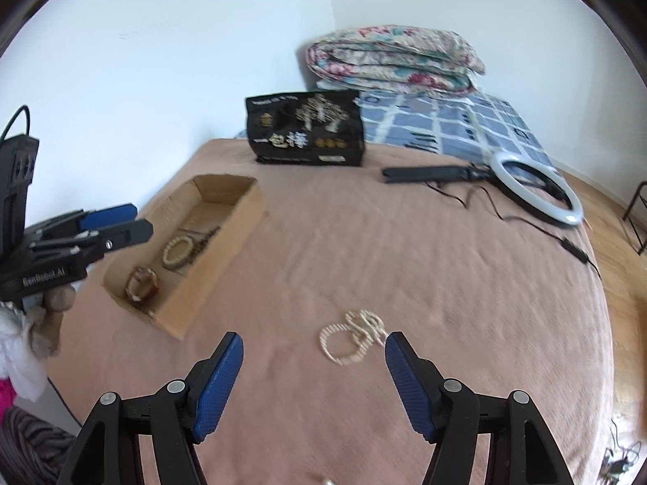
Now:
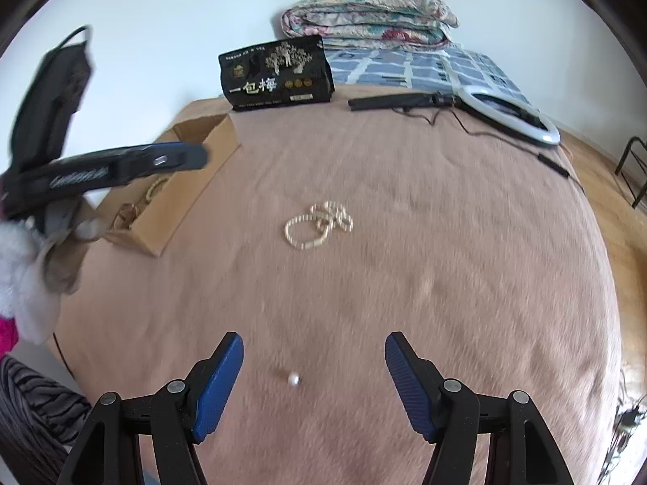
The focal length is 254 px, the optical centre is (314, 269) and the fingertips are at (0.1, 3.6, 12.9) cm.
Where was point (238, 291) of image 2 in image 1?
[273, 400]
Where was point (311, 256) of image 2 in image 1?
[348, 373]
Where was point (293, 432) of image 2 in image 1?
out of view
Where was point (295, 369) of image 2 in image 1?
[330, 475]
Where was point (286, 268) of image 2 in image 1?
[323, 382]
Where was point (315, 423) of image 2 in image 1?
out of view
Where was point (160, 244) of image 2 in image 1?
[183, 326]
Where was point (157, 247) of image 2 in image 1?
[180, 328]
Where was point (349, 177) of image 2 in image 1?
[386, 278]
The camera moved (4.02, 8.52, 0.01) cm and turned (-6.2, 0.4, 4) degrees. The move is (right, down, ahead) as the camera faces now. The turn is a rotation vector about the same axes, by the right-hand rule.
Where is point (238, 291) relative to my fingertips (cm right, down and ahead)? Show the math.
Same point in image 1: (273, 400)
Lens distortion: too large to triangulate
Depth by eye ≈ 23.6 cm
Right of the camera ≈ -7.3 cm
Down from the camera ≈ 2.2 cm
Offset = (right, down, depth) − fingertips = (-7.3, 2.2, 23.6) − (0.1, 3.6, 12.9) = (-7.4, -1.4, 10.7) cm
Between the fingers? no
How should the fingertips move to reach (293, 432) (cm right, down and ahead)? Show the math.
Same point in image 1: out of view, so can't triangulate
Depth by eye ≈ 16.5 cm
Right of the camera ≈ -1.6 cm
Down from the camera ≈ 12.5 cm
Offset = (right, down, depth) − fingertips = (-1.6, 12.5, 16.5) − (0.1, 3.6, 12.9) = (-1.7, 8.9, 3.6) cm
Between the fingers? no
